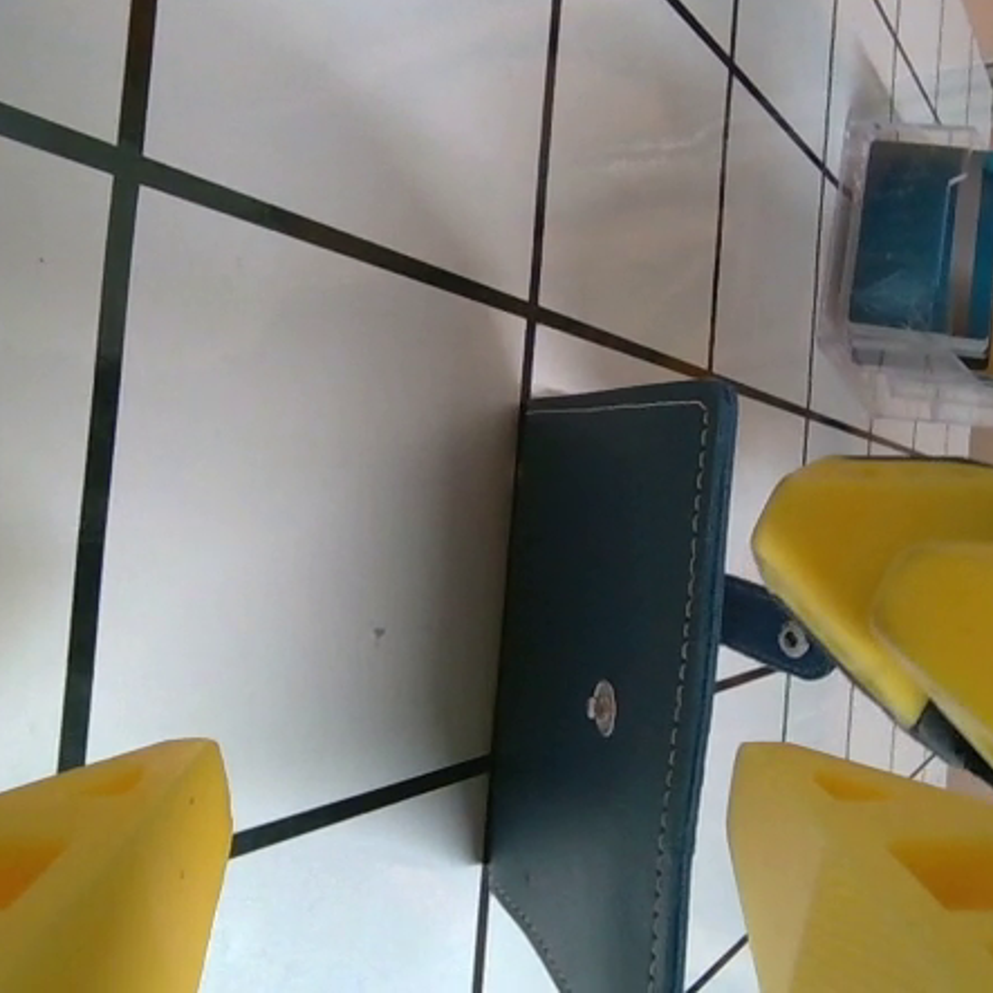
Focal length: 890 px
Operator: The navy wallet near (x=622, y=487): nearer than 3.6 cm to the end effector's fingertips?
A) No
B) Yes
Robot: A)
